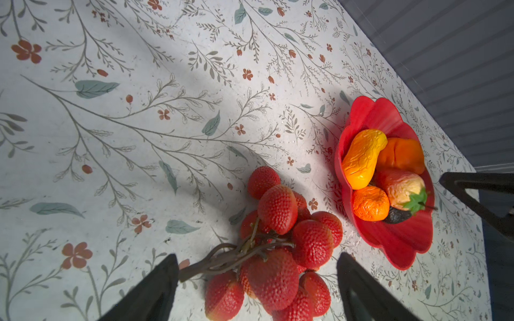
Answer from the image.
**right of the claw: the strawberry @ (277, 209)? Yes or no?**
yes

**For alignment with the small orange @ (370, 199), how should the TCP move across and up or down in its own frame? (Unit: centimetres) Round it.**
17 right, 8 down

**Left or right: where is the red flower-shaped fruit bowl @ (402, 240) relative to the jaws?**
right

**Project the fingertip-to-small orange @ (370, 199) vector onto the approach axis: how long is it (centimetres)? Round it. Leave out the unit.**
15

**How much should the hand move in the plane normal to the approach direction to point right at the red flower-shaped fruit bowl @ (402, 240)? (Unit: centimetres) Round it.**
24 right, 15 down

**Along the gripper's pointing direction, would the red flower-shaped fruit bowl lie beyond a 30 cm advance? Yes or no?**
no

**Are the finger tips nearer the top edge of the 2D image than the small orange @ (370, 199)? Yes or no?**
no

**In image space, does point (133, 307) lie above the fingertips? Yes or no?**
no

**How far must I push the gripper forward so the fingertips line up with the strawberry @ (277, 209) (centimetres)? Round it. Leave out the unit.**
5

